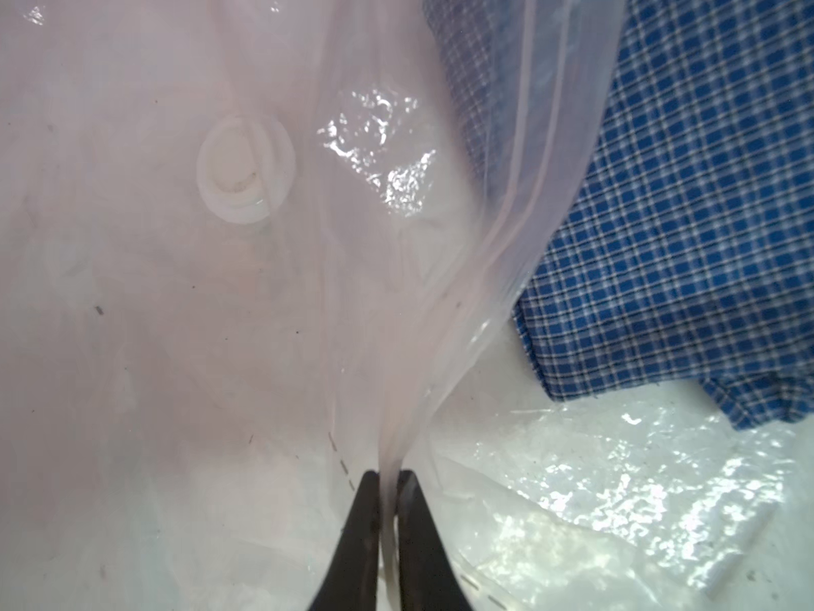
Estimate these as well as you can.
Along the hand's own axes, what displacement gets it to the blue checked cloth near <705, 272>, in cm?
right by 9.9 centimeters; up by 4.8 centimeters; forward by 3.5 centimeters
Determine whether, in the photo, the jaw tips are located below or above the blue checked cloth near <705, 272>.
below
